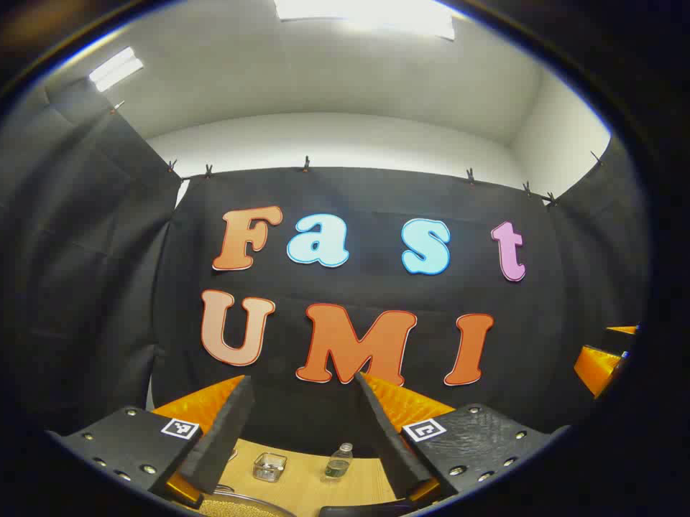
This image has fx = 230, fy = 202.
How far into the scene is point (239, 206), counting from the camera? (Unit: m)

0.834 m

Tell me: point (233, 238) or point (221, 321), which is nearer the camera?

point (221, 321)

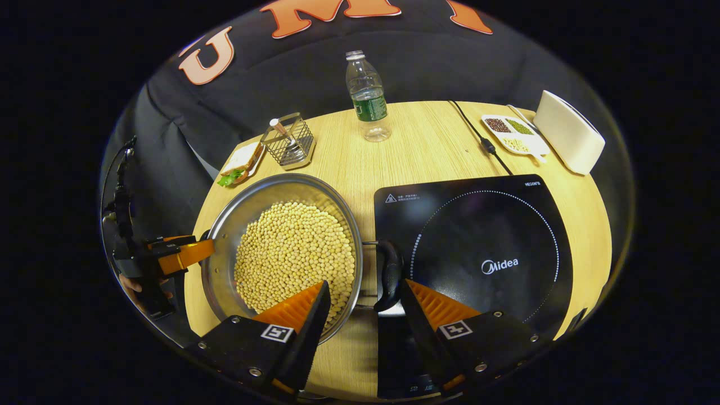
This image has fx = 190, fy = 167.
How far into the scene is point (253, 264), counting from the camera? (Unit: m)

0.223 m

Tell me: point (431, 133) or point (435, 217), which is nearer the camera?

point (435, 217)

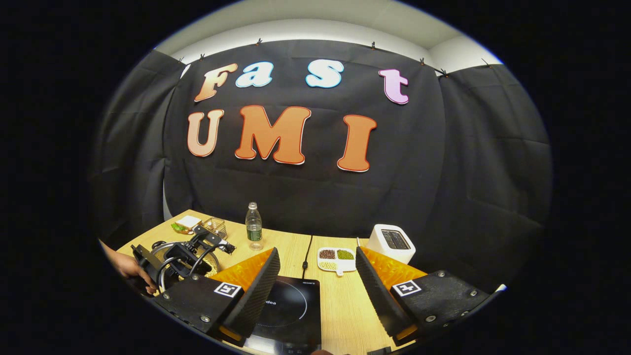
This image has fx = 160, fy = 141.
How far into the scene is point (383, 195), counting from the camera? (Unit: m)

0.656 m

